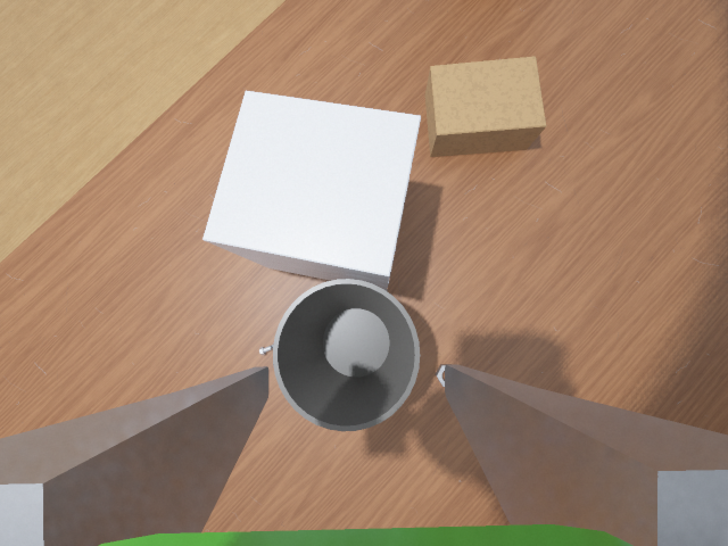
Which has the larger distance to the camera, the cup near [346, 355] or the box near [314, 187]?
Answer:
The cup
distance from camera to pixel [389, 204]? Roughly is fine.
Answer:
16 cm
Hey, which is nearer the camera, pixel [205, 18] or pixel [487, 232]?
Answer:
Pixel [487, 232]
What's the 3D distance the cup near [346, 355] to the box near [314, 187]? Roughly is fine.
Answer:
14 cm
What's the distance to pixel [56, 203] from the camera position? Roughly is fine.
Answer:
135 cm
